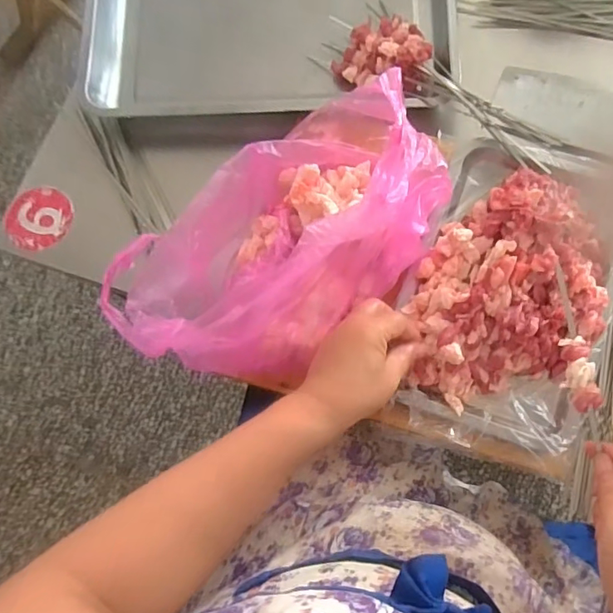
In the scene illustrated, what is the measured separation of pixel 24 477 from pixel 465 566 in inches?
37.72

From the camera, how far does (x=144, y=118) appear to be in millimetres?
709

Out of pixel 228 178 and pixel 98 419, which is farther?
pixel 98 419

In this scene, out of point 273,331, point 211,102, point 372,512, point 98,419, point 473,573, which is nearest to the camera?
point 473,573

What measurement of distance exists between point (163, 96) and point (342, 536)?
0.58 metres

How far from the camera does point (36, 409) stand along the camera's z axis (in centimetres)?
111.3

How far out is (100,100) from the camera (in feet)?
2.25

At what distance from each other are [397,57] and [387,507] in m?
0.49

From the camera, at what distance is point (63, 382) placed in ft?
3.68

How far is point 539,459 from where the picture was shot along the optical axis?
44.3cm

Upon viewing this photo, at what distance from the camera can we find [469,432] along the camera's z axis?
0.46 meters

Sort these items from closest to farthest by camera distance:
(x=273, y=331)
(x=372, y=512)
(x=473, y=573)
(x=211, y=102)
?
(x=473, y=573)
(x=372, y=512)
(x=273, y=331)
(x=211, y=102)

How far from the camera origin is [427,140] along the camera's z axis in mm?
506

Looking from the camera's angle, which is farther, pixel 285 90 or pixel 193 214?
pixel 285 90

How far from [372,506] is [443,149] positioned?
385 mm

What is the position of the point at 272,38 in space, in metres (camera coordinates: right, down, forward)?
(-0.030, -0.347, 0.746)

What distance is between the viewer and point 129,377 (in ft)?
3.59

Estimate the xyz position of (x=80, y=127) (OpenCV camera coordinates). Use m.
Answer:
(-0.246, -0.201, 0.695)

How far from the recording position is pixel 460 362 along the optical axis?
18.42 inches

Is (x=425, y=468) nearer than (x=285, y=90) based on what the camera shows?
Yes

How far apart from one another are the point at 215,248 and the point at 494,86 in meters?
0.38

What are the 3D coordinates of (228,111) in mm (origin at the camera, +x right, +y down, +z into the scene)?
(-86, -247, 737)

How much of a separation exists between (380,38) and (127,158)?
32.4cm
